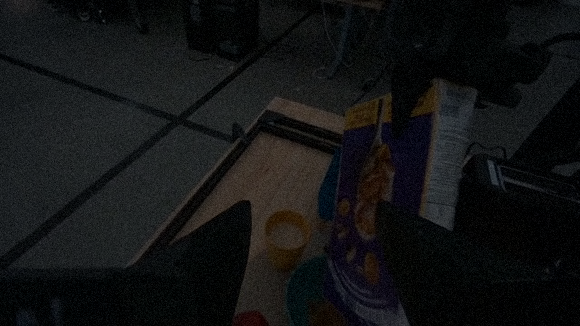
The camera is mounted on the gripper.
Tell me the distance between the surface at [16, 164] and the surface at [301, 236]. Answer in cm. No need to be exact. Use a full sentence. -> Measured point to point, the surface at [16, 164] and the surface at [301, 236] are 214 cm apart.
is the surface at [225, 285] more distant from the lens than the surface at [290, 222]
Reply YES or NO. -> NO
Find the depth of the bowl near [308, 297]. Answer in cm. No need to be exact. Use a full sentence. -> Measured from the camera, the bowl near [308, 297] is 50 cm away.
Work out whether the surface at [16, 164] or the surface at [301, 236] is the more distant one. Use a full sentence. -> Between the surface at [16, 164] and the surface at [301, 236], the more distant from the lens is the surface at [16, 164].
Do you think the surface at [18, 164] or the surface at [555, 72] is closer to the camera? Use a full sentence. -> In this photo, of the surface at [18, 164] and the surface at [555, 72], the one closer to the camera is the surface at [18, 164].
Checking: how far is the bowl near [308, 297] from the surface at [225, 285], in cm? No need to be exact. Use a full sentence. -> Measured in 3D, the distance from the bowl near [308, 297] to the surface at [225, 285] is 46 cm.
